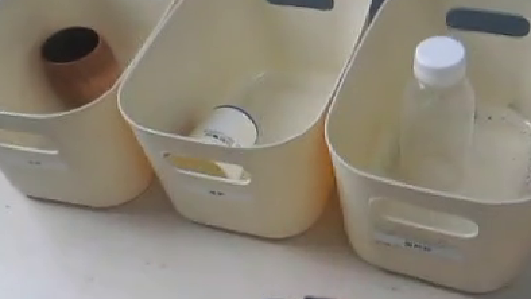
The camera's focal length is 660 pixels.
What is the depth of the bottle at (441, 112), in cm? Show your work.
Actual size: about 6.1 cm
Endpoints: (401, 109), (474, 116)
Size in pixels = sqrt((474 - 401)^2 + (116 - 109)^2) = 73 px
Distance from the camera = focal length * actual size / size in pixels = 660 * 6.1 / 73 = 55.2 cm
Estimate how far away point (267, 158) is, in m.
0.496
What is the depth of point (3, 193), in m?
0.677
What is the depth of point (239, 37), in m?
0.707
